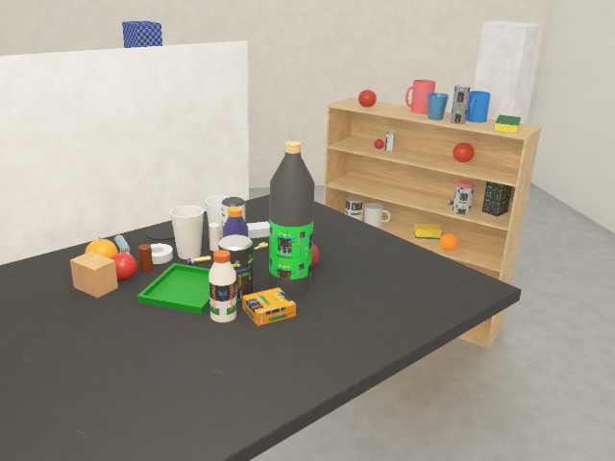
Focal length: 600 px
Depth to the bottle seen at [291, 224], please. In cm, please.
Answer:
117cm
Depth to pixel [343, 105], please. In cm, please.
Answer:
235cm
Depth to pixel [123, 260], please. In cm, please.
Answer:
124cm
Depth to pixel [155, 220], please. In cm, please.
Answer:
180cm
